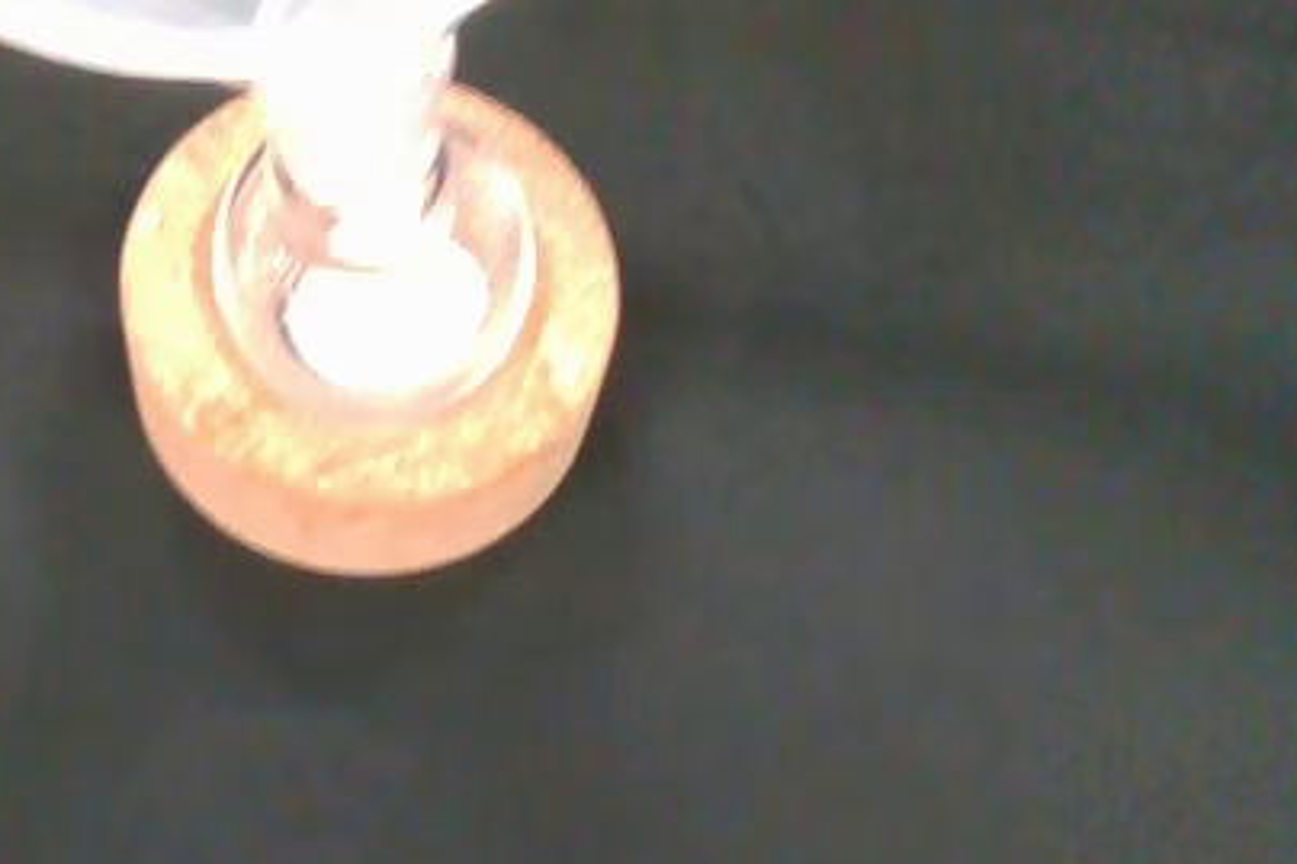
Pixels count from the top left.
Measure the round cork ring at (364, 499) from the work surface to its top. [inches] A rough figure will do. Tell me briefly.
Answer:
The round cork ring at (364, 499) rises 1 inch from the work surface.
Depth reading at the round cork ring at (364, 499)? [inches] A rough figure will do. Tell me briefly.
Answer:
The z-distance from the camera to the round cork ring at (364, 499) is 12 inches.
